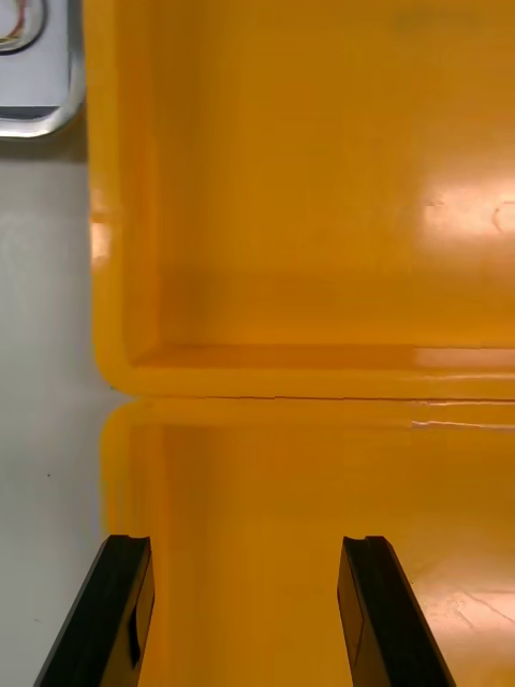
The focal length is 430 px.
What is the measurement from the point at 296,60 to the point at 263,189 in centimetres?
8.1

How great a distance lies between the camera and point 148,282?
0.270 metres

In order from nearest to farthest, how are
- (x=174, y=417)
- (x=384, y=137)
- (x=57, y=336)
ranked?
1. (x=174, y=417)
2. (x=384, y=137)
3. (x=57, y=336)

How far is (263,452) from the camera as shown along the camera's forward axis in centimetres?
29.2

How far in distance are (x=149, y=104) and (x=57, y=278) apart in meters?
0.128

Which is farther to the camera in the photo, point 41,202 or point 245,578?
point 245,578

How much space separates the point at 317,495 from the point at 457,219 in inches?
8.12

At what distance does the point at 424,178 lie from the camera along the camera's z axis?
268mm

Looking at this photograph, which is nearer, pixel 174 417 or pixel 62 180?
pixel 174 417

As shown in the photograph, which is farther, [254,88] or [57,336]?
[57,336]

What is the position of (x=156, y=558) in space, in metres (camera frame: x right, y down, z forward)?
(-0.065, 0.152, 0.296)

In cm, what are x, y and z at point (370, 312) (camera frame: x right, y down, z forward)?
(8.1, -2.0, 27.9)

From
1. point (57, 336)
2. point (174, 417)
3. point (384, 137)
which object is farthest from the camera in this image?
point (57, 336)

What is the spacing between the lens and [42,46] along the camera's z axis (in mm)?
267

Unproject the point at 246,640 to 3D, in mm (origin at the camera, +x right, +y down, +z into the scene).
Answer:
(-2, 219, 309)

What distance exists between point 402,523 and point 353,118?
0.273 m

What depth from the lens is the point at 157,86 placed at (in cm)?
26.8

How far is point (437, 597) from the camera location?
30.0cm

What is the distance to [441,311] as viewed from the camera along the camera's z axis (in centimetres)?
27.8

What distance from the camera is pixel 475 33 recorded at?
0.843ft

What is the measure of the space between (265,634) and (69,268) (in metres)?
0.297

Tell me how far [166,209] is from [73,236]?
0.066 m

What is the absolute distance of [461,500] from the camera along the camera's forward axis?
291mm
